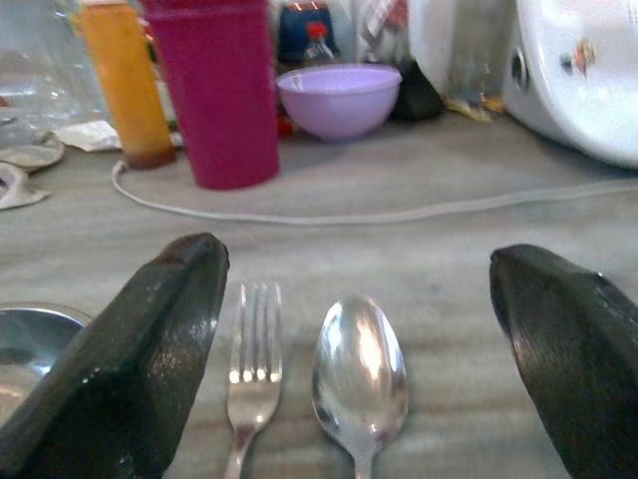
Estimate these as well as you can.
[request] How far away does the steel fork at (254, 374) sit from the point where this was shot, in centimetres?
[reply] The steel fork at (254, 374) is at a depth of 18.3 centimetres.
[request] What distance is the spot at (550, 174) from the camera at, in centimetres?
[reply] The distance from the camera to the spot at (550, 174) is 35.0 centimetres.
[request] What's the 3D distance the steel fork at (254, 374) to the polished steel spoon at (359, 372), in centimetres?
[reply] The Euclidean distance from the steel fork at (254, 374) to the polished steel spoon at (359, 372) measures 4.9 centimetres.
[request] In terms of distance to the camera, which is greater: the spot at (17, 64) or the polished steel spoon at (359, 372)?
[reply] Measured from the camera, the farther of the spot at (17, 64) and the polished steel spoon at (359, 372) is the spot at (17, 64).
